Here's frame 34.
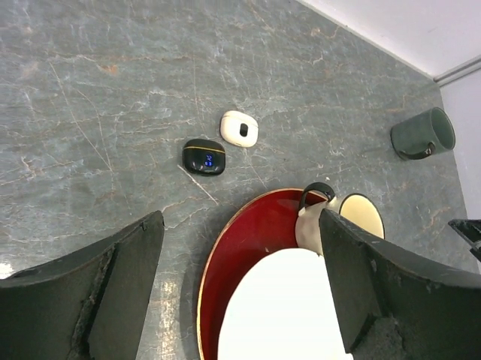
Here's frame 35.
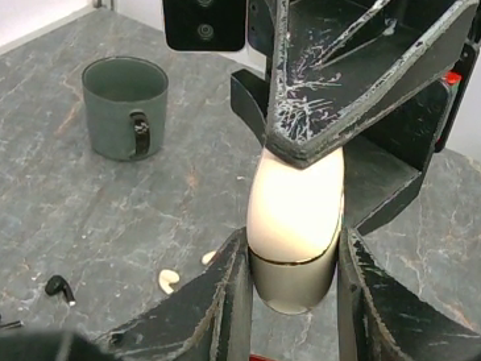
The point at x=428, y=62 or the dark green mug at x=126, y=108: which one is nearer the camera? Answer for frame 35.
the point at x=428, y=62
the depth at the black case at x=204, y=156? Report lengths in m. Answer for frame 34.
0.347 meters
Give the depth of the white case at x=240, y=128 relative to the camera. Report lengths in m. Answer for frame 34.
0.384 meters
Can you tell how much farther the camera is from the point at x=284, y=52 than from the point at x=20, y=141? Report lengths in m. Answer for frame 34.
0.231 meters
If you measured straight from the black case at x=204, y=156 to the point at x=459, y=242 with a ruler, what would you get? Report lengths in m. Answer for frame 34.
0.660 meters
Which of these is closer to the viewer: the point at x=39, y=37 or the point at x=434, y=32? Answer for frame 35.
the point at x=434, y=32
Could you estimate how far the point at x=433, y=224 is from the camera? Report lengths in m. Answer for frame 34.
0.633 meters
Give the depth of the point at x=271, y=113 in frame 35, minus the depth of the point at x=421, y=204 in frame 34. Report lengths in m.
-0.495 meters
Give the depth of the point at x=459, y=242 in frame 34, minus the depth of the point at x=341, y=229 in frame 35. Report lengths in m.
0.534 meters
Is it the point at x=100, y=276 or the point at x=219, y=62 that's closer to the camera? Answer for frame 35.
the point at x=100, y=276
